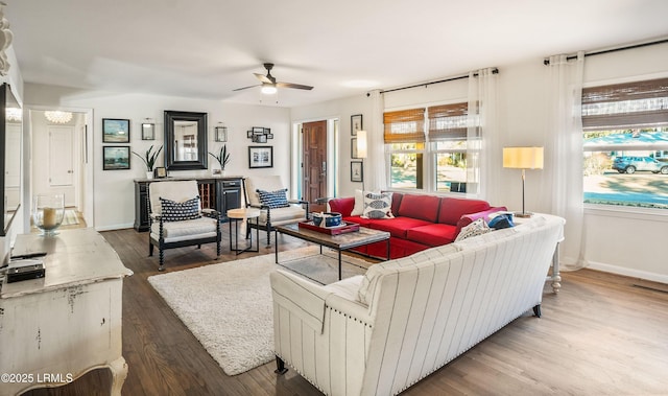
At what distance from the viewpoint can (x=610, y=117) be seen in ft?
14.2

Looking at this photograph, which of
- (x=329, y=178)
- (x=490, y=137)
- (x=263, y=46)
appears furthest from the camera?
(x=329, y=178)

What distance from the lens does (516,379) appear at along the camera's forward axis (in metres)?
2.29

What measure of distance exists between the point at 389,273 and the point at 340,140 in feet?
20.3

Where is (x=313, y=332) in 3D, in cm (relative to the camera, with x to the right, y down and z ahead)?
(-11, 71, 201)

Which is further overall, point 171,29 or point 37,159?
point 37,159

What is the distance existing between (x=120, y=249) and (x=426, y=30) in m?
5.00

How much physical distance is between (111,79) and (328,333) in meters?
5.75

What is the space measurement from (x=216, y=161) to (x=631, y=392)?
755 cm

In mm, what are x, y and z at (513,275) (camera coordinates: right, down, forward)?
(1213, 524, 2605)

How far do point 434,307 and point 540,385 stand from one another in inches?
34.5

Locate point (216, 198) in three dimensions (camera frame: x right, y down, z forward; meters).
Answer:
(-2.34, 0.00, 7.66)

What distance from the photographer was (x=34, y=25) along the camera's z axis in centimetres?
353

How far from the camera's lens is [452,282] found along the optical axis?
6.73 ft

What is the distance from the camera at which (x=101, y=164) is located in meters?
6.88

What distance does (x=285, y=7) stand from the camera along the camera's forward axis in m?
3.13

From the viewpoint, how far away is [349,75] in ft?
18.5

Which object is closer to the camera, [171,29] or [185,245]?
[171,29]

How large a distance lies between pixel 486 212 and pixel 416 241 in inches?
33.5

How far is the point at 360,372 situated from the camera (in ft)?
5.87

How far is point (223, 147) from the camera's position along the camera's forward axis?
819 cm

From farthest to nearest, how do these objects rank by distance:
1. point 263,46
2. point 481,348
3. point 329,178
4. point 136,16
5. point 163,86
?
point 329,178 > point 163,86 > point 263,46 > point 136,16 > point 481,348

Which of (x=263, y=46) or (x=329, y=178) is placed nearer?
(x=263, y=46)
